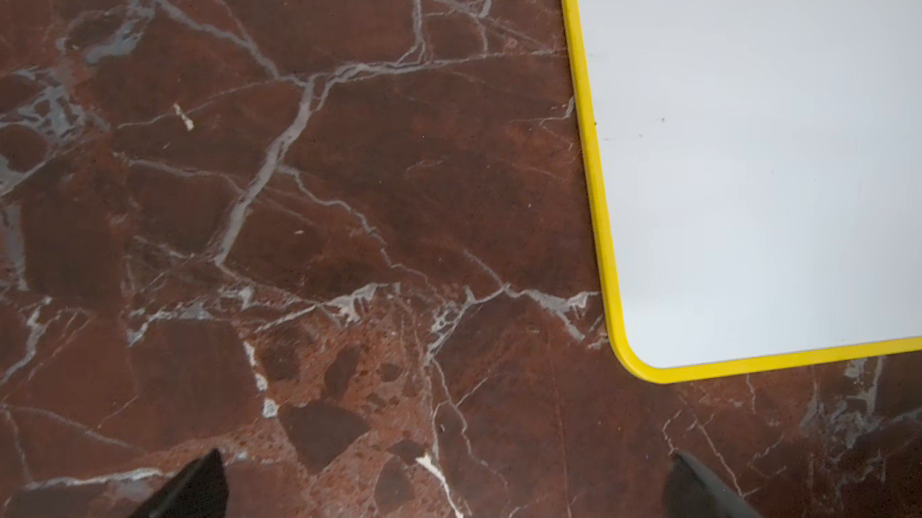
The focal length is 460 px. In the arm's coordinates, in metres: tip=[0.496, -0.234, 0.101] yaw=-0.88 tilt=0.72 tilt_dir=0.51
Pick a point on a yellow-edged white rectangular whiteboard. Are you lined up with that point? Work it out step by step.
Yellow-edged white rectangular whiteboard: pixel (841, 114)
Spot straight below the gripper: (401, 416)
Error right in the picture: about 0.217 m
Error up in the picture: about 0.129 m
Picture right, in the arm's axes = (cos(yaw), sin(yaw)) = (cos(-0.88), sin(-0.88)) = (0.637, -0.771)
Picture up, in the arm's axes = (-sin(yaw), cos(yaw)) = (0.771, 0.637)
Move = error right * picture right + error up * picture up = 0.217 * (0.637, -0.771) + 0.129 * (0.771, 0.637) = (0.238, -0.085) m
Goal = tip + move = (0.496, -0.234) + (0.238, -0.085) = (0.734, -0.319) m
Distance to move = sqrt(0.238^2 + (-0.085)^2) = 0.253 m
Lined up (within 0.02 m)? 0.253 >= 0.02, so no
